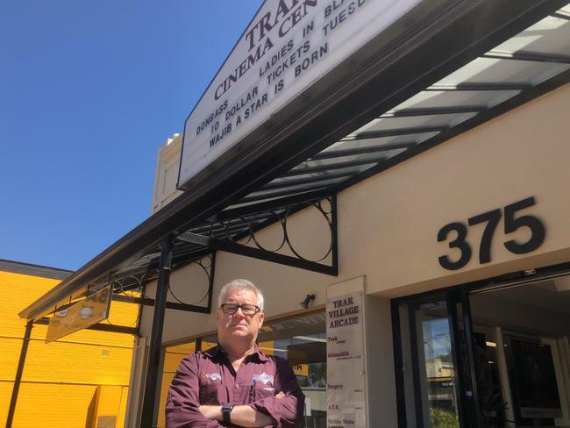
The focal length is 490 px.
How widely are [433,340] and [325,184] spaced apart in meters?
1.93

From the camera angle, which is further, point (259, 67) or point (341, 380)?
point (341, 380)

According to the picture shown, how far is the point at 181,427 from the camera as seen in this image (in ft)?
6.13

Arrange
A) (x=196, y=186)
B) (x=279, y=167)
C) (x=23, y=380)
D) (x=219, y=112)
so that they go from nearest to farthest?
(x=279, y=167) < (x=196, y=186) < (x=219, y=112) < (x=23, y=380)

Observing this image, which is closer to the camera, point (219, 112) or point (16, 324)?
point (219, 112)

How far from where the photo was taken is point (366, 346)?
14.7ft

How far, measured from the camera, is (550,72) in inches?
148

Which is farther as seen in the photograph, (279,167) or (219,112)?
(219,112)

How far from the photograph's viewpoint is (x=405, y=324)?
4.71m

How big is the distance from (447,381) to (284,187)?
2.33m

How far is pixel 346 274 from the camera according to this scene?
4.97m

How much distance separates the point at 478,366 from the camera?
14.1ft

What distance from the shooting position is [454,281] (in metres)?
4.09

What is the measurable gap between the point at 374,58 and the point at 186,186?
2691mm

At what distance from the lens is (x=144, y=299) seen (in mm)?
7695

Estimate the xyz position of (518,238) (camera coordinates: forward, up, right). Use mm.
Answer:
(3549, -182, 1701)

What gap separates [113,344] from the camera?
565 inches

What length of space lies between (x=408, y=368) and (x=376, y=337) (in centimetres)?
43

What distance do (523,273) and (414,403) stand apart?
1.59 meters

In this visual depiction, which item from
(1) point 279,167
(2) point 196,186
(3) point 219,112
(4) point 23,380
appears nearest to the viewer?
(1) point 279,167

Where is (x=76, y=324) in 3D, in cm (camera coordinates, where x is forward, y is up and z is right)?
(639, -145, -273)

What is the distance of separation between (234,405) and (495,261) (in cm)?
248

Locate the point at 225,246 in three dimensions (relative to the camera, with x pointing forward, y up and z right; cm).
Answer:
(409, -27, -50)
